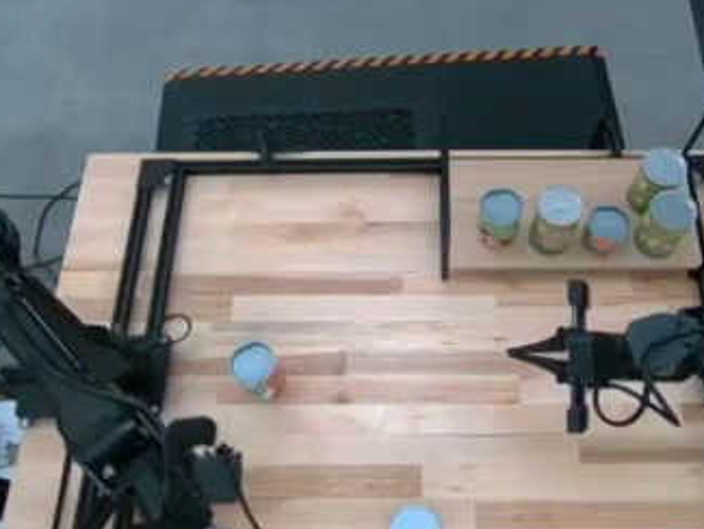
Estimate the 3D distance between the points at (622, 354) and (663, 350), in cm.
8.7
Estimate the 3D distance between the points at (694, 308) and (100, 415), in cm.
64.1
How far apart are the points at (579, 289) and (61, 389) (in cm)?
56.7
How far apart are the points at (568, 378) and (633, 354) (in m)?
0.08
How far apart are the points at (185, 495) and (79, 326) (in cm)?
28.6
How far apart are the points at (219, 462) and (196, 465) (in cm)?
2.7
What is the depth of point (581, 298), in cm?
82.2
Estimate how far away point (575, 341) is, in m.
0.77
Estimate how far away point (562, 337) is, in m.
0.83
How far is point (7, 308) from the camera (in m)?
0.66
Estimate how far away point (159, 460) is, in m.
0.71
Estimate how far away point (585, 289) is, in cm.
82.7
